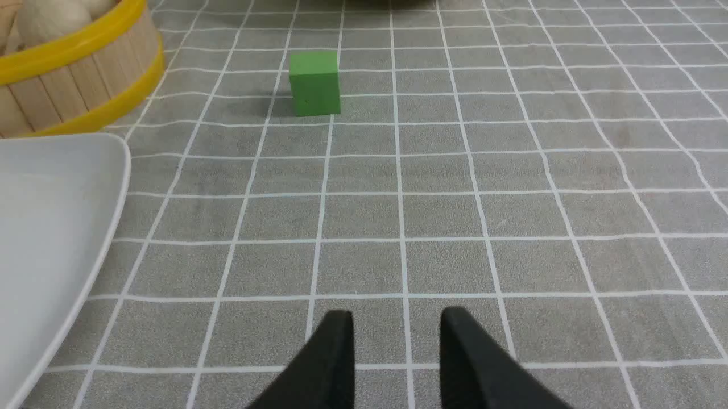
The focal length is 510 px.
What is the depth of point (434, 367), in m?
0.228
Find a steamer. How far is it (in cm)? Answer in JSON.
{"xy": [74, 85], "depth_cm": 34.3}
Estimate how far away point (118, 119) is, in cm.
37.3
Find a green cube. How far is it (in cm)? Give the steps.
Pixel: (314, 82)
Edges: (312, 51), (316, 115)
Size in pixels = √((316 - 312)² + (115 - 51)²) = 64 px
Real size ≈ 4.5 cm
Depth = focal length × real size / size in pixels = 510 × 4.5 / 64 = 35.9 cm
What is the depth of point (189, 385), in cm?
22.4
